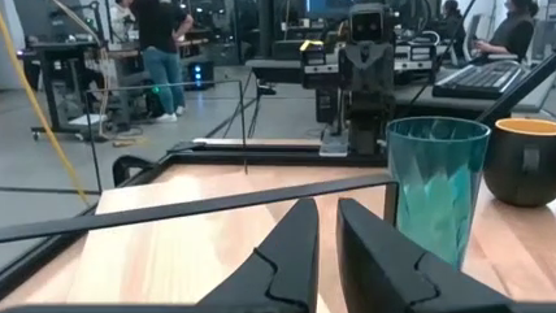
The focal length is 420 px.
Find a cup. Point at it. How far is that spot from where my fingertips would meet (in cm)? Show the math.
Where the fingertips would meet: at (327, 219), depth ≈ 11.0 cm
Cup: at (526, 164), depth ≈ 53.0 cm
Forward = object depth - fingertip depth = 53.0 - 11.0 = 42.0 cm
Right of the fingertips ≈ 29.2 cm
Down from the fingertips ≈ 0.4 cm
Straight-line distance = √(forward² + right² + down²) = √(42.0² + 29.2² + 0.4²) = 51.2 cm
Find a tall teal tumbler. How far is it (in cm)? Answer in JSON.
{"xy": [437, 144], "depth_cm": 34.5}
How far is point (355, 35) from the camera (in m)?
0.59
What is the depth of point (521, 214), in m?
0.55
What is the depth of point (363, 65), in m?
0.53
